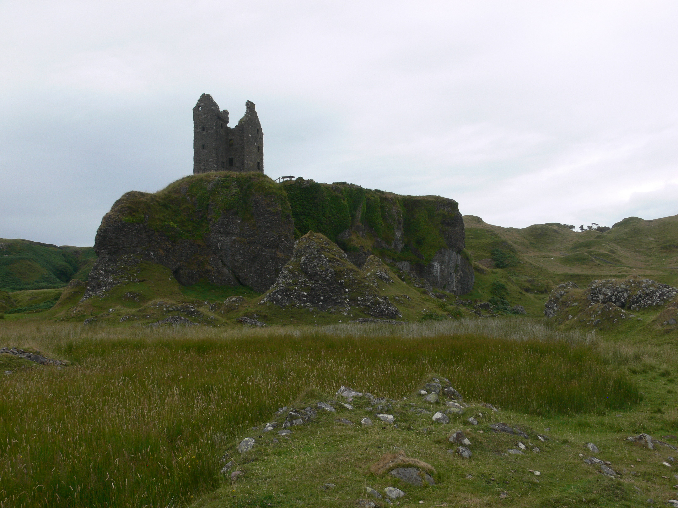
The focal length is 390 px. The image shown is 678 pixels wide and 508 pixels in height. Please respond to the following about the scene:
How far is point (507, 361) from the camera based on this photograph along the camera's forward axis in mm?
10445

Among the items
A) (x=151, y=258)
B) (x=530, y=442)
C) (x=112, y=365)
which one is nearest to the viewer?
(x=530, y=442)

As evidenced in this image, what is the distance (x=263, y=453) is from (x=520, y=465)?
9.66ft

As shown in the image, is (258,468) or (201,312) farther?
(201,312)

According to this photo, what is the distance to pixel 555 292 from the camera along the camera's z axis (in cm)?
2828

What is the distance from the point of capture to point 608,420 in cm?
720

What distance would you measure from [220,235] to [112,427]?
34261mm

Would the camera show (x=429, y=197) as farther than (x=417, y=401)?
Yes

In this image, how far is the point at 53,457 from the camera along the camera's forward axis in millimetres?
4465

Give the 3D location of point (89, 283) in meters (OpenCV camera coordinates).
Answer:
(-20.04, 2.36, 31.41)

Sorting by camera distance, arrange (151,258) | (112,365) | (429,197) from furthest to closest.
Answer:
(429,197), (151,258), (112,365)

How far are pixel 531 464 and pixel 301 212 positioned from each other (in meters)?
40.5

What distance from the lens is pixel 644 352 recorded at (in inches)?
481

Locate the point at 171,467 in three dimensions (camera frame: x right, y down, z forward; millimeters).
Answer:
(-1900, 2412, 4426)

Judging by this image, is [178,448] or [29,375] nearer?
[178,448]

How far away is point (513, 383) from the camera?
8805mm

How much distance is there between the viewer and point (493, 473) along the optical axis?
4.12m

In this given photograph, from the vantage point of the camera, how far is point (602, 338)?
1673 centimetres

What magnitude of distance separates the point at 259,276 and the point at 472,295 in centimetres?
3151

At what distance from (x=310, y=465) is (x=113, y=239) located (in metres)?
34.7

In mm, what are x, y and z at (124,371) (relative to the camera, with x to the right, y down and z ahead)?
(-4963, 2724, 9070)

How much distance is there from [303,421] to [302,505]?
2.10 meters

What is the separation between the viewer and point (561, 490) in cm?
392
